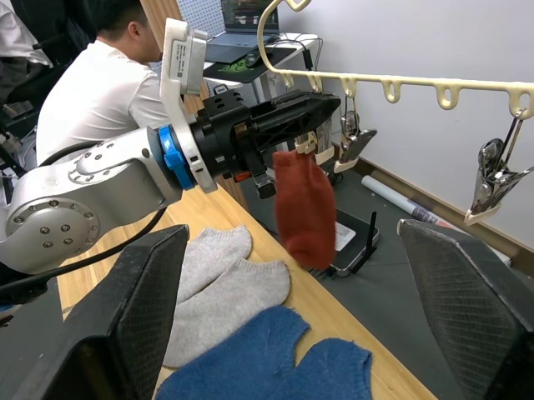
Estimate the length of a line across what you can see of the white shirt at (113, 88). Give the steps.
Physical size ≈ 30.6 cm
Opposite edges: (41, 111), (155, 75)
Apparent size = √((155 − 41)² + (111 − 75)²) = 120 px
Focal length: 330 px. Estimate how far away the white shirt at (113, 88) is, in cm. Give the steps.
Distance = focal length × physical size ÷ apparent size = 330 × 30.6 ÷ 120 = 84.2 cm
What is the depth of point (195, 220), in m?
0.54
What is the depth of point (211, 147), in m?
0.24
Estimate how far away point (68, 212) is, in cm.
21.6
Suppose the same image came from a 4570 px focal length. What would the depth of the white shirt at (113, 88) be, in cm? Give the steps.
Distance = focal length × physical size ÷ apparent size = 4570 × 30.6 ÷ 120 = 1165.3 cm
